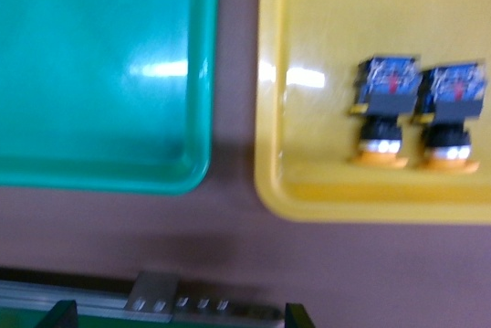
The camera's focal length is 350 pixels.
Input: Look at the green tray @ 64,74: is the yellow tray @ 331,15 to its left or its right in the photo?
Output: right
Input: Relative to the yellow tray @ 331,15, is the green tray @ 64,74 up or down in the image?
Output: down
